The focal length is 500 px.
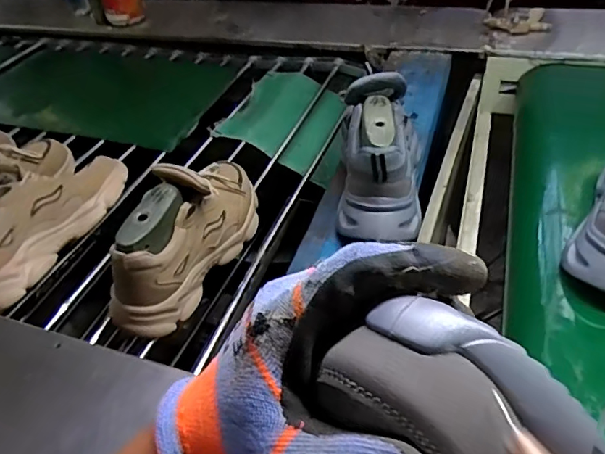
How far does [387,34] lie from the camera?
112.4 centimetres

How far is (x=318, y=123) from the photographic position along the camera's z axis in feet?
3.26

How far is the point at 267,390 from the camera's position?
0.624 feet

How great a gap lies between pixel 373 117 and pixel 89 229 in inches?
17.71

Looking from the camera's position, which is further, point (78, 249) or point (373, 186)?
point (78, 249)

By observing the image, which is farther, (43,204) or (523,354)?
(43,204)

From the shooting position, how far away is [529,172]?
0.81 metres

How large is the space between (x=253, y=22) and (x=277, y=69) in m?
0.20

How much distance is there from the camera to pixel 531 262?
2.159 ft

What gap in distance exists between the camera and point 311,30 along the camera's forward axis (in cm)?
123.3

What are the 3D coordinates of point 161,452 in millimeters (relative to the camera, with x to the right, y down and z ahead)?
(-59, 94, 213)

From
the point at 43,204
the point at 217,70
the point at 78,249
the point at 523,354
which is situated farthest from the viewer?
the point at 217,70

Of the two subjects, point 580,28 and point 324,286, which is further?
point 580,28

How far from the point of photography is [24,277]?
0.65 m

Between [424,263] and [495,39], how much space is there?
40.28 inches

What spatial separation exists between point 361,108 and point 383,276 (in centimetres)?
49.5

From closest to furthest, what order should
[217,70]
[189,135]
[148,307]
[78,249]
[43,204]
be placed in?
[148,307], [43,204], [78,249], [189,135], [217,70]

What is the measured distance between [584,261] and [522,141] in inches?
14.26

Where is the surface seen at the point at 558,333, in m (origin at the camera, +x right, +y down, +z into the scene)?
(0.278, 0.116, 0.556)

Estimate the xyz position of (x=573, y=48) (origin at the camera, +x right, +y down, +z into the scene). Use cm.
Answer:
(53.5, -35.4, 99.4)

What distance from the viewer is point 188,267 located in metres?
0.61

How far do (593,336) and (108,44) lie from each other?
1246 mm

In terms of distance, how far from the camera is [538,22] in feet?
3.51
